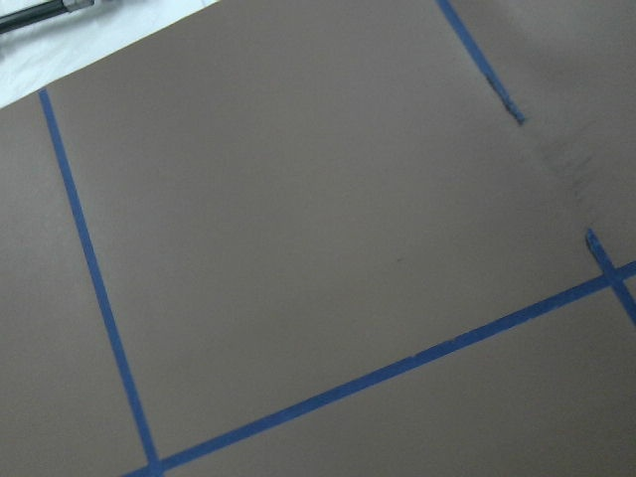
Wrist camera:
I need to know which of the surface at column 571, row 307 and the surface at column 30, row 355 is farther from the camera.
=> The surface at column 30, row 355.
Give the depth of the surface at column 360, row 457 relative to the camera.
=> 36.5 centimetres.
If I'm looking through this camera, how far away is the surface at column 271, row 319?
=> 39.9 centimetres.
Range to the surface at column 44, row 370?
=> 42.4 centimetres.
